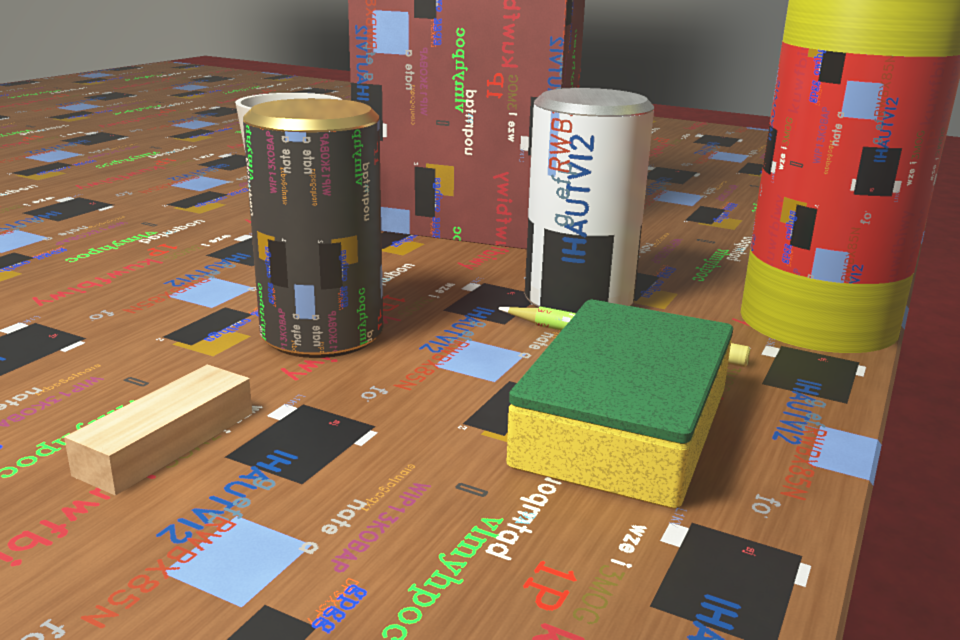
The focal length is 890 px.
[request] What depth would a depth sensor at the camera report for the can located at (316,224), in centimeters?
[reply] 43
[request] Distance from camera to the spot at (473,448): does it exceed 20 centimeters?
[reply] Yes
[request] Where along the depth axis is the sponge located at (621,401), counting from the camera, in centimeters?
[reply] 35
